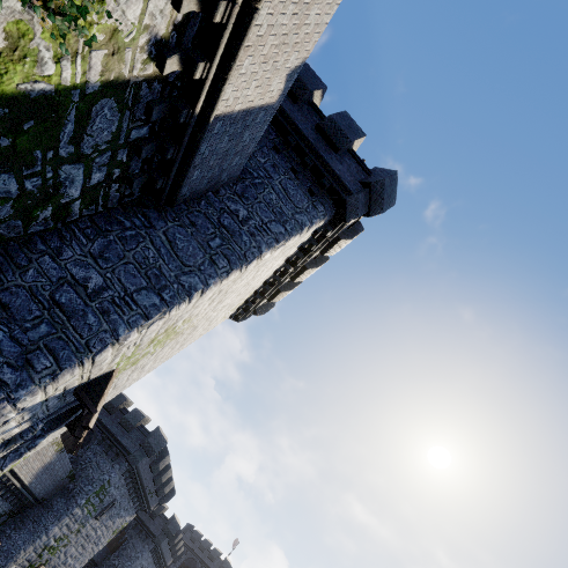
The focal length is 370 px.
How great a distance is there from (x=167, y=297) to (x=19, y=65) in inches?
203

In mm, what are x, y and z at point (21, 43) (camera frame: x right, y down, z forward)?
(-3319, -3014, 4622)

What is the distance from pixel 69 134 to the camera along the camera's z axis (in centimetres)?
631

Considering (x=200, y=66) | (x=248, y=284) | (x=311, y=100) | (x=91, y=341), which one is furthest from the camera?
(x=311, y=100)

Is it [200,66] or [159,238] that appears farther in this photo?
[159,238]

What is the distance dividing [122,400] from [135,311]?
2663 centimetres

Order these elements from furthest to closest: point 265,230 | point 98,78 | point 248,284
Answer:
point 248,284
point 265,230
point 98,78

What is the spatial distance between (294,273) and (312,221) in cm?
576

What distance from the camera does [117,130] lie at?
705cm

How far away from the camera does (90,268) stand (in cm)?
812

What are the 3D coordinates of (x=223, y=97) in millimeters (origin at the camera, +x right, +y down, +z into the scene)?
(-1266, -3763, 7757)

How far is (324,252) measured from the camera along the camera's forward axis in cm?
1702

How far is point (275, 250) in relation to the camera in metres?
11.9

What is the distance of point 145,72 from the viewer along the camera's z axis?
6434 mm

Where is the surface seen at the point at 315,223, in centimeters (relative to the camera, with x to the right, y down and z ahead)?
(102, -206, 1329)

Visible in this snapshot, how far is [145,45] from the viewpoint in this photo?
19.7 feet

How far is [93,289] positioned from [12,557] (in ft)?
84.2

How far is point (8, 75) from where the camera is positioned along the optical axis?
480 centimetres

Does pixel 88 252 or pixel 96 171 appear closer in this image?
pixel 96 171

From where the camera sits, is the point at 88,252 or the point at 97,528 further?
the point at 97,528

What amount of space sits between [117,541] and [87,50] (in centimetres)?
4774

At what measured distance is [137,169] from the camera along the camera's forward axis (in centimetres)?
851

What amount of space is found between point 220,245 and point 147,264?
2.21 meters
